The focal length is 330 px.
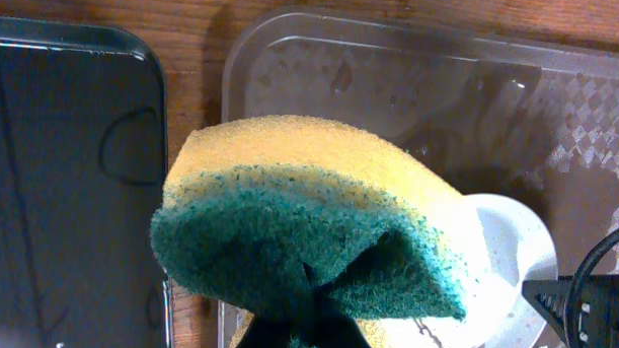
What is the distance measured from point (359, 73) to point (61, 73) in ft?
0.584

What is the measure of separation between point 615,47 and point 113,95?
380mm

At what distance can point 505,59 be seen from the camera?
0.247 m

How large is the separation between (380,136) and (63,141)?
0.657 ft

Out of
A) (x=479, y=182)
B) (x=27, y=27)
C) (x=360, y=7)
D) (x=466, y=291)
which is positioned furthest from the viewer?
(x=479, y=182)

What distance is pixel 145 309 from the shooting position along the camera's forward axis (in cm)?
21.9

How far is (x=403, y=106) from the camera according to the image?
0.237 m

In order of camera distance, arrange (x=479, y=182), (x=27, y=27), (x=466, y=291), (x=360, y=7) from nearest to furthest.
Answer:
(x=466, y=291) < (x=27, y=27) < (x=360, y=7) < (x=479, y=182)

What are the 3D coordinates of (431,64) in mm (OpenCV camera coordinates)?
(87, -78, 235)

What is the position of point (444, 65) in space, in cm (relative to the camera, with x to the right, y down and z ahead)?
(9.7, -7.8, 23.7)

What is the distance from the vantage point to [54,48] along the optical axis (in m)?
0.177

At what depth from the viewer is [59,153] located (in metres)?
0.189

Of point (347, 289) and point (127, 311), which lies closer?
point (347, 289)

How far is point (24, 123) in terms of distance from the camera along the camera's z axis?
0.182 metres

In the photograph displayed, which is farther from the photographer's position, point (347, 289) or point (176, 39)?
point (176, 39)

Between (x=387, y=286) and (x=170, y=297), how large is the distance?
0.646 ft

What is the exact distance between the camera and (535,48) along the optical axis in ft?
0.814

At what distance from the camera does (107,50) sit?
0.602ft

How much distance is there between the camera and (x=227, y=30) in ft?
0.654

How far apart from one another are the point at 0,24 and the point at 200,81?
0.100 metres

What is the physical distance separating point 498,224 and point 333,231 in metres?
0.252

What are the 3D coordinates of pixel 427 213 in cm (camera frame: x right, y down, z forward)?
(2.2, 0.7, 6.2)

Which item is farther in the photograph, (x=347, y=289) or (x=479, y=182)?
(x=479, y=182)
